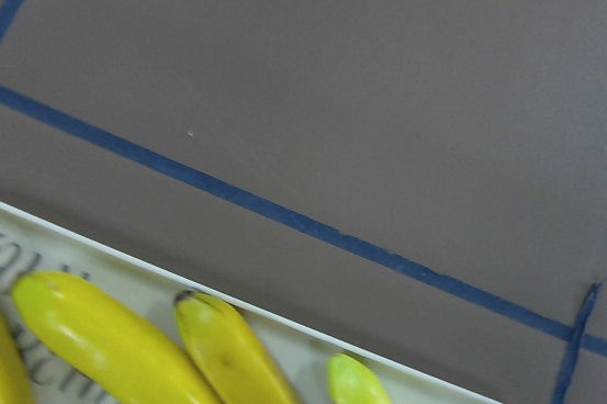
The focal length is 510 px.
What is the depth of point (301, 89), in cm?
32.5
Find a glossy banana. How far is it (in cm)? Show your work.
Location: (227, 351)
Edge pixels: (219, 393), (270, 357)
Size in pixels = √((270 - 219)² + (393 - 357)²) = 62 px
True size ≈ 3.1 cm
Depth = focal length × true size / size in pixels = 510 × 3.1 / 62 = 25.5 cm
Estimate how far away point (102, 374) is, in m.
0.263
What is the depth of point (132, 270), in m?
0.297
